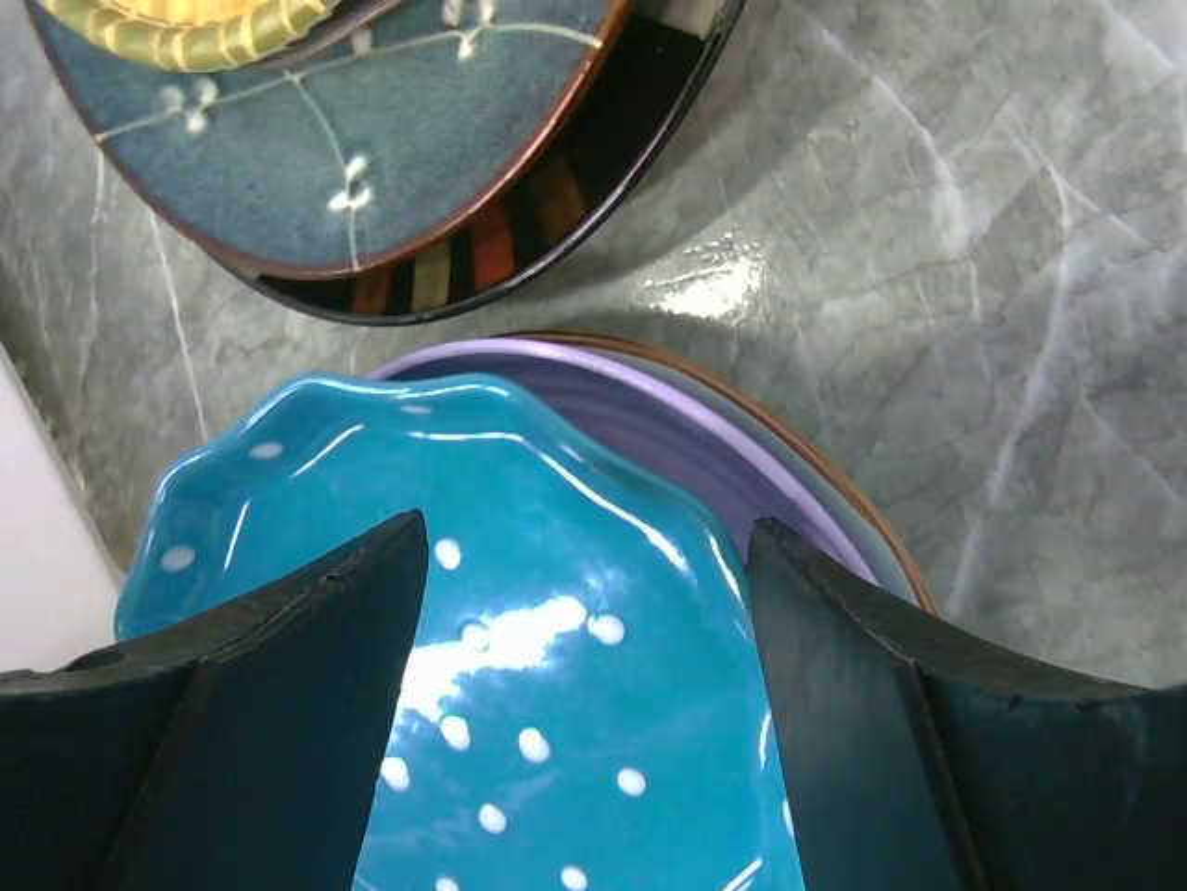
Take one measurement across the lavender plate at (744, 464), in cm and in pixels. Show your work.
Real span ≈ 9.9 cm
Opposite edges: (448, 346), (847, 535)
Apparent span = √((847 - 448)² + (535 - 346)²) = 441 px
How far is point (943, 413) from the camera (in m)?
0.158
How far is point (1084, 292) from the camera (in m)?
0.141
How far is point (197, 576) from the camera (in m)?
0.202
